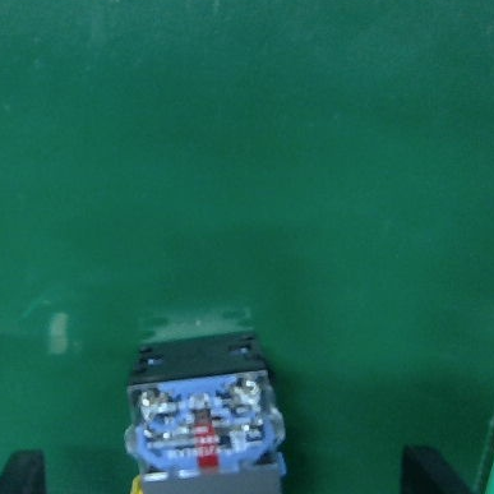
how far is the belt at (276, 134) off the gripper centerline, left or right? right by 1.3 centimetres
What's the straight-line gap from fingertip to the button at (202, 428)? 2.4 centimetres
